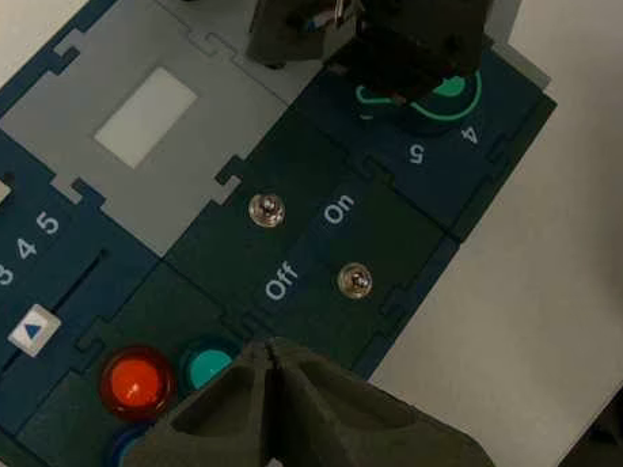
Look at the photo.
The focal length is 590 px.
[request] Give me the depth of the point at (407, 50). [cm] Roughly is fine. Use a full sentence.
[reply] Along the camera's viewing axis, the point at (407, 50) is 18 cm out.
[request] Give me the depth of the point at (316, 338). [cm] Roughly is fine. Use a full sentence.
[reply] Along the camera's viewing axis, the point at (316, 338) is 27 cm out.
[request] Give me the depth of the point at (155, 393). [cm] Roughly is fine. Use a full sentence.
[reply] Along the camera's viewing axis, the point at (155, 393) is 24 cm out.
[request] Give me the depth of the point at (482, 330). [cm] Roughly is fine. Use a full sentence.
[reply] Along the camera's viewing axis, the point at (482, 330) is 36 cm out.
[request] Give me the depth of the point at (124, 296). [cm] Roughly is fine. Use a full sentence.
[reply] Along the camera's viewing axis, the point at (124, 296) is 25 cm out.
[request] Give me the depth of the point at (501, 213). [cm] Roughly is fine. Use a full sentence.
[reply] Along the camera's viewing axis, the point at (501, 213) is 38 cm out.
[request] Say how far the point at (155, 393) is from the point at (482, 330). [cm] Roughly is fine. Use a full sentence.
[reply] The Euclidean distance from the point at (155, 393) to the point at (482, 330) measures 21 cm.
